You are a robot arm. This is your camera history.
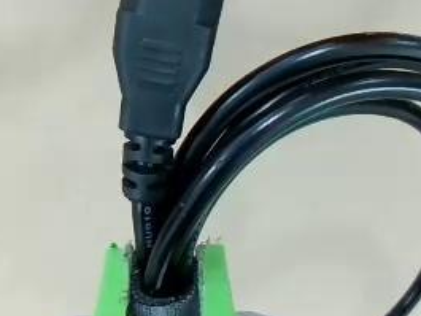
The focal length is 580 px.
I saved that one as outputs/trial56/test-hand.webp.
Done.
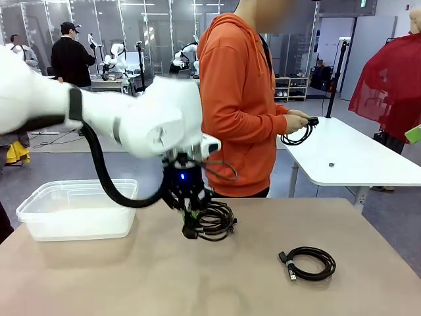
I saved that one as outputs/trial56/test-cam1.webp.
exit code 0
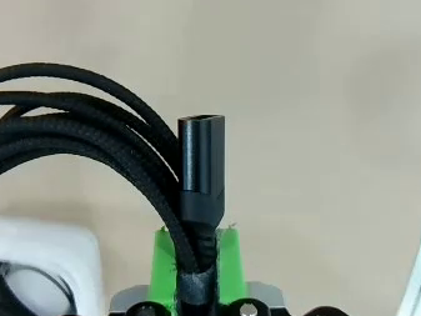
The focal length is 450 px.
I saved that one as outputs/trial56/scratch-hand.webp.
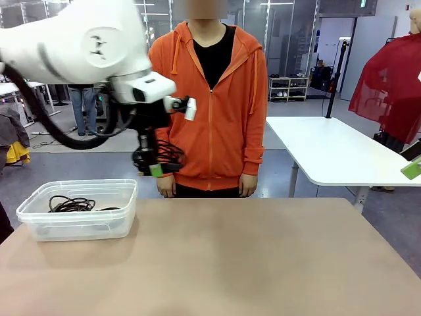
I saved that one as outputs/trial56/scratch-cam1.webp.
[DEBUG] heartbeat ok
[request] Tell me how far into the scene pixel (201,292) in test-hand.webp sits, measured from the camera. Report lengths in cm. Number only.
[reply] 13.4
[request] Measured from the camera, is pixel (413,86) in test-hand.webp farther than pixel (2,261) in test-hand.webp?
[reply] no
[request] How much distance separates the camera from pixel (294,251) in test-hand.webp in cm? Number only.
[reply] 35.6
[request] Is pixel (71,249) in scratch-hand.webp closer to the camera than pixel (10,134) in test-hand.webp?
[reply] no
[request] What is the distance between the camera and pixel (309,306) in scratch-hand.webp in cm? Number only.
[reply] 48.9
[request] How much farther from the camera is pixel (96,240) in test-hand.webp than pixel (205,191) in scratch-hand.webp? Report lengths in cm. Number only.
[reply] 21.4
